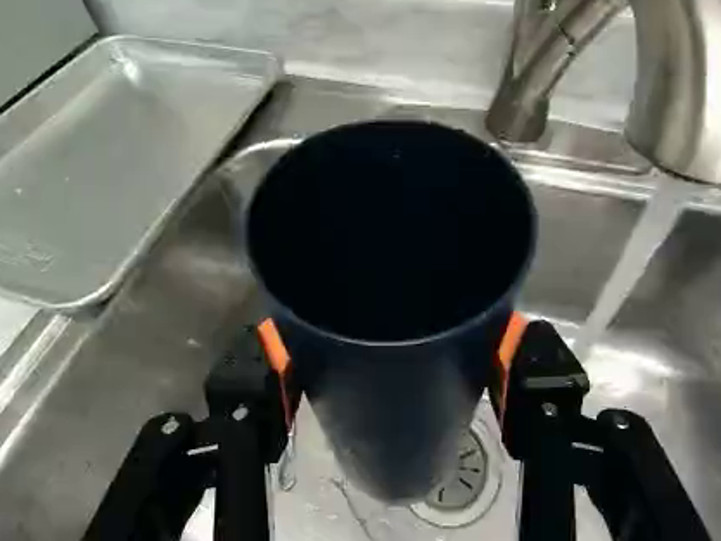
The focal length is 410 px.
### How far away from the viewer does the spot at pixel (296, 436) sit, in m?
Roughly 0.464m.

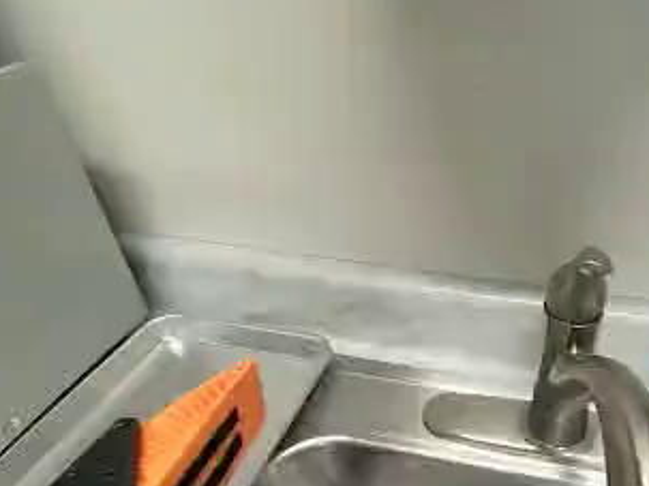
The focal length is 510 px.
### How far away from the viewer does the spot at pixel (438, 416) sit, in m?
Roughly 0.501m.

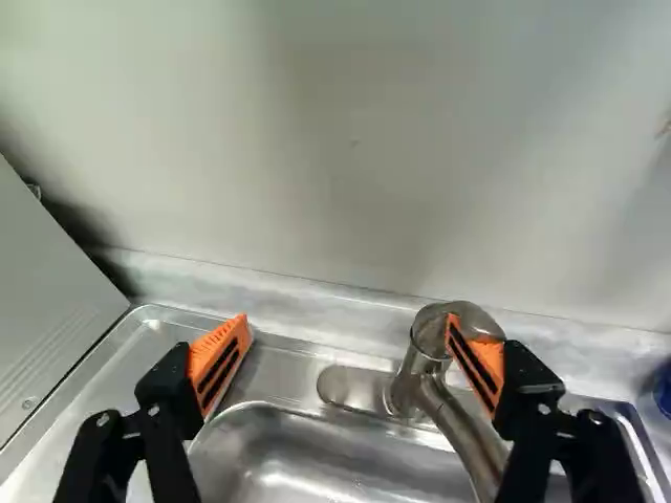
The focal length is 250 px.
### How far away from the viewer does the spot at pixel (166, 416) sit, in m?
Roughly 0.101m.

